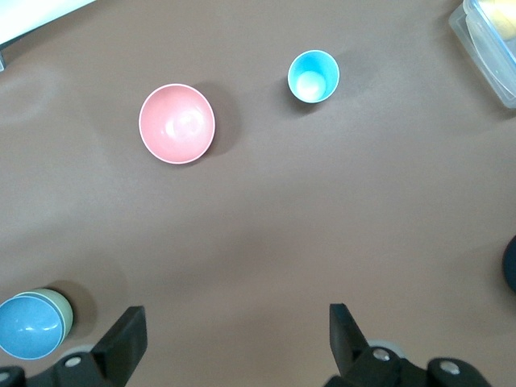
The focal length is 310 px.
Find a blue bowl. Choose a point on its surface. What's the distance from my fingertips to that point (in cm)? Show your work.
Where the fingertips would meet: at (239, 308), depth ~ 16.4 cm
Blue bowl: at (31, 324), depth ~ 61.2 cm
Ahead = object depth - fingertip depth = 61.2 - 16.4 = 44.8 cm
Right of the fingertips ~ -44.3 cm
Down from the fingertips ~ 19.7 cm
Total distance = sqrt(ahead**2 + right**2 + down**2) = sqrt(44.8**2 + (-44.3)**2 + 19.7**2) = 66.0 cm
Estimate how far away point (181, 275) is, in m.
0.631
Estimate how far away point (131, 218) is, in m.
0.625
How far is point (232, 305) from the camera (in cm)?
62.7
